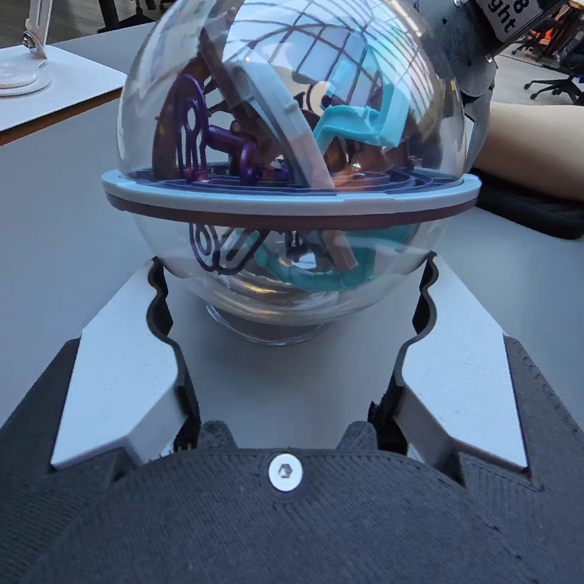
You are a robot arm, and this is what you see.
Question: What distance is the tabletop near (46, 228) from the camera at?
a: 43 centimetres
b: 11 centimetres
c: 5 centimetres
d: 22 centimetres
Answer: d

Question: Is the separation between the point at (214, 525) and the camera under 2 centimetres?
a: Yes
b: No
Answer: b

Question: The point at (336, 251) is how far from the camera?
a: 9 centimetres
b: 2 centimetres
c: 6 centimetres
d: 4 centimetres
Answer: a

